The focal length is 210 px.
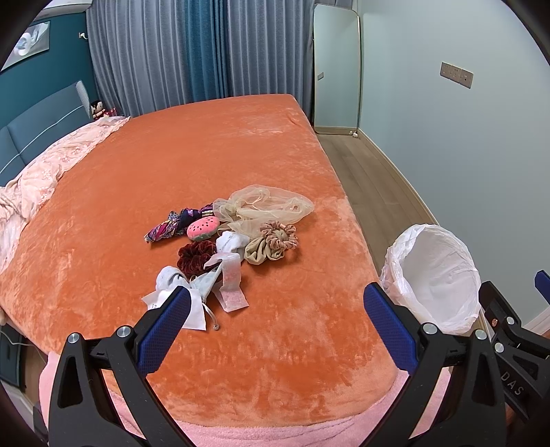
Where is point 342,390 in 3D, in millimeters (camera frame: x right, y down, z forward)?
(95, 235, 220)

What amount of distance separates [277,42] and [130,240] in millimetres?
1980

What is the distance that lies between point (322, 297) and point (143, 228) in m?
0.44

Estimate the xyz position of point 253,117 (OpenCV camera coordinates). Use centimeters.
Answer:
(-11.3, -53.6, 96.8)

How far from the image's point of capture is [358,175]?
4.730 ft

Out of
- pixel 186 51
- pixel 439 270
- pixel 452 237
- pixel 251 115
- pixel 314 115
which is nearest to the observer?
pixel 452 237

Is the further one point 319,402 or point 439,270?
point 439,270

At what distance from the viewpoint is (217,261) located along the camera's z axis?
1.056 feet

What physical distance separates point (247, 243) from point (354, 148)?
5.722 ft

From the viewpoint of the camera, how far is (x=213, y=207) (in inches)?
15.94

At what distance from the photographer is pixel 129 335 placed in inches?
2.42

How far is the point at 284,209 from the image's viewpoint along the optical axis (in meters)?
0.41

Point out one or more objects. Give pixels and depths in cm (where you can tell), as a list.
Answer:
- dark red scrunchie (194, 253): 38.4 cm
- patterned cloth (172, 225): 41.2 cm
- sheer beige mesh bag (265, 206)
- orange bed (206, 155): 69.5 cm
- white bag (433, 275): 42.2 cm

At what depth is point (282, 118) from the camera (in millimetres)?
936

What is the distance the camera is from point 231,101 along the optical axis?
126.3cm

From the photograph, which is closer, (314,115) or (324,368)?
(324,368)

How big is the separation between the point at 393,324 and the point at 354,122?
2365 millimetres

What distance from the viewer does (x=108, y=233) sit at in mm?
445
